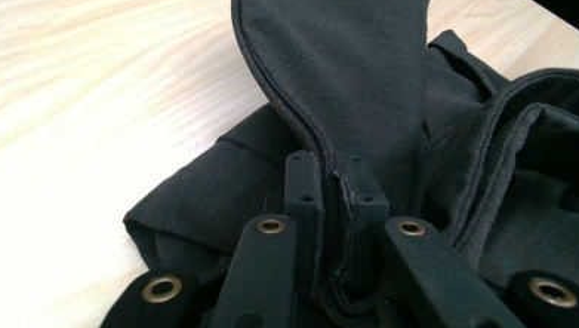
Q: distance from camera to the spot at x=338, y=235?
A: 9.0 cm
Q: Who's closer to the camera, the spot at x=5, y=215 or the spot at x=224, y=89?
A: The spot at x=5, y=215
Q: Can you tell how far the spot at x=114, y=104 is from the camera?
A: 19.2 cm
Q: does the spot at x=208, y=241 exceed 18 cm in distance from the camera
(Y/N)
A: N
